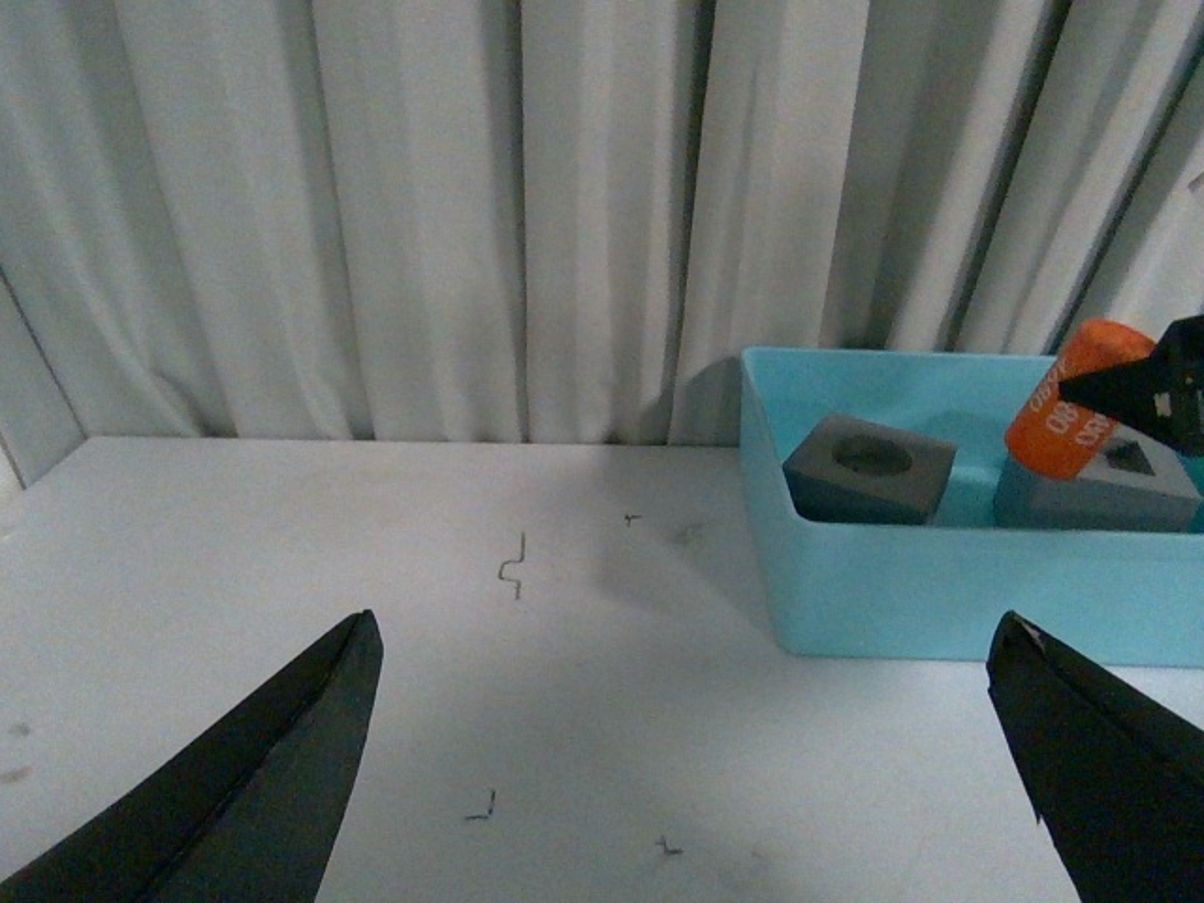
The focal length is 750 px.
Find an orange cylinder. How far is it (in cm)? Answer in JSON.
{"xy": [1056, 433], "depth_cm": 42.0}
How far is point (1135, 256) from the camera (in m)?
0.555
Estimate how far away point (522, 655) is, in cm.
44.9
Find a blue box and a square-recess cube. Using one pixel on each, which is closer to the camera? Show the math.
Blue box: at (1114, 601), depth ≈ 40.8 cm
Square-recess cube: at (858, 471), depth ≈ 48.4 cm
Depths: 40.8 < 48.4
Answer: blue box
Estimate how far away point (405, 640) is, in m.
0.458
